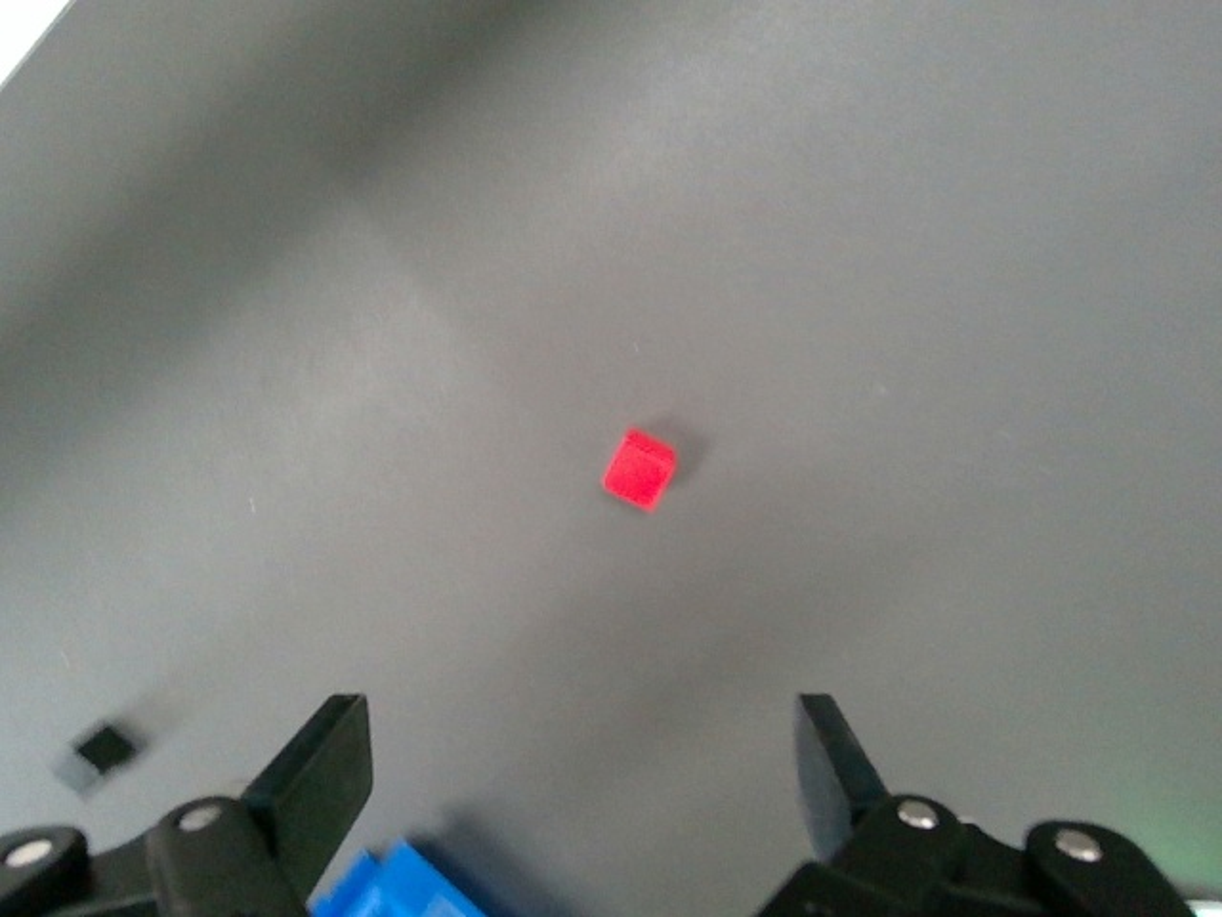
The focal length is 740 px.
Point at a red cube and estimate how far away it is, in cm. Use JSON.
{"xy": [642, 467], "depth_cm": 49.3}
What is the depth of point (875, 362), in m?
0.475
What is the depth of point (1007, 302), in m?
0.458
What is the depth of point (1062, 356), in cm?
46.3
